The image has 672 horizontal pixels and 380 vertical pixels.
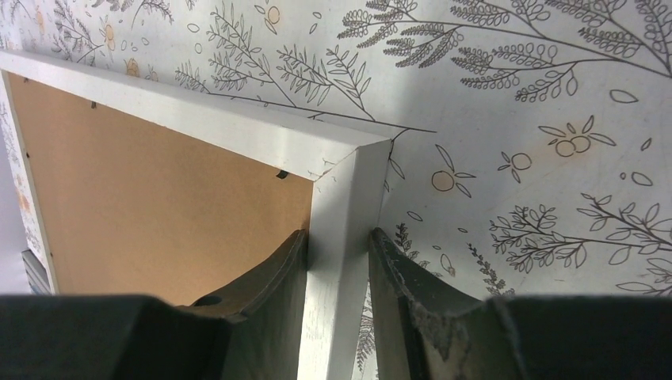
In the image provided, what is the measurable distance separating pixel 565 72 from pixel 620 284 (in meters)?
0.066

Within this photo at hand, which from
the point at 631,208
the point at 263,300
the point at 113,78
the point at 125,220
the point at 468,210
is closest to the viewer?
the point at 263,300

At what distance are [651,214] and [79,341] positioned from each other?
12.9 cm

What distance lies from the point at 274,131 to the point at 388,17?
62 mm

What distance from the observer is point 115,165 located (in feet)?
0.818

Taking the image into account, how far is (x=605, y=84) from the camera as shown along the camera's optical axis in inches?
3.72

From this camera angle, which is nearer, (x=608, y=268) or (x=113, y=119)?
(x=608, y=268)

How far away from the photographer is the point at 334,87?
0.481 ft

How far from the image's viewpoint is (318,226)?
13.8cm

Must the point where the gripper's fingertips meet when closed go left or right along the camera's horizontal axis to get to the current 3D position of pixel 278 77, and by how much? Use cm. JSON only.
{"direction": "left", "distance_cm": 2.8}

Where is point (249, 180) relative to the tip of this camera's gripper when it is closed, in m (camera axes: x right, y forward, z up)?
(-0.042, 0.016, 0.025)

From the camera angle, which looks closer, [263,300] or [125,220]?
[263,300]

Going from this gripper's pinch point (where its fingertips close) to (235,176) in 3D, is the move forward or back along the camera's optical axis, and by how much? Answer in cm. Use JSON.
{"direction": "forward", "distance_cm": 2.1}

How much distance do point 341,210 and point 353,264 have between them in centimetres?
2.8

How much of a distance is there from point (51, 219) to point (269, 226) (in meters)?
0.363

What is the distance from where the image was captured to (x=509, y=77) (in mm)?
108

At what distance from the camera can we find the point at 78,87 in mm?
244

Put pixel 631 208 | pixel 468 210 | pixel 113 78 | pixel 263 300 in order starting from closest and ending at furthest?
pixel 263 300 < pixel 631 208 < pixel 468 210 < pixel 113 78

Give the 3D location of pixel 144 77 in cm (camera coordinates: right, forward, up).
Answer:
(-13.5, 23.5, 8.1)

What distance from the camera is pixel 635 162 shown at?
0.095 metres

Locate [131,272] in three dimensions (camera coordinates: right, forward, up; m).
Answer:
(-0.169, 0.277, -0.064)

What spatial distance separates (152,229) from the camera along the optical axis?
0.779 feet

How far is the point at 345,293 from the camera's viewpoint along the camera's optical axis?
146mm

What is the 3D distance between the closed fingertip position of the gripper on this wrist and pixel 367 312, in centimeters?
4.5

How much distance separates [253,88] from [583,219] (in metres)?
0.152

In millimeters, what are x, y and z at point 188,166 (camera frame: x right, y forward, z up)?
(-86, 194, 15)

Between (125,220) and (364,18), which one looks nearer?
(364,18)
